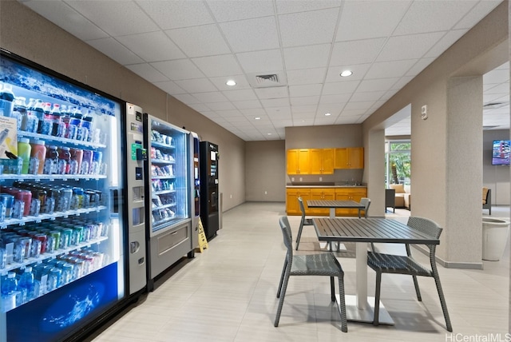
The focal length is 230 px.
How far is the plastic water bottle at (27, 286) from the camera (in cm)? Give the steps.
Edges: (26, 267), (26, 300)
True span ≈ 24.1 cm
Apparent span = 300 − 267 = 33 px
Depth = focal length × true span / apparent span = 230 × 24.1 / 33 = 168.0 cm
